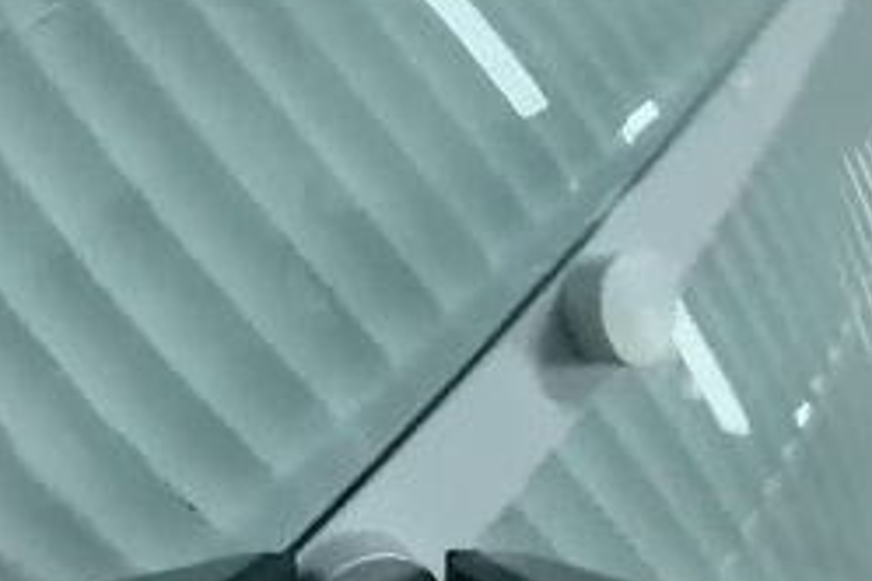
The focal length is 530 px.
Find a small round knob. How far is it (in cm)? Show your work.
Location: (621, 302)
Edge pixels: (619, 253), (619, 362)
Span in the image = 362 - 253 = 109 px
Physical span ≈ 2.7 cm
Depth = focal length * physical span / span in the image = 530 * 2.7 / 109 = 13.1 cm
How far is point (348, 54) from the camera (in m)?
0.152
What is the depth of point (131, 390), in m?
0.125
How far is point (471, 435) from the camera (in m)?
0.122
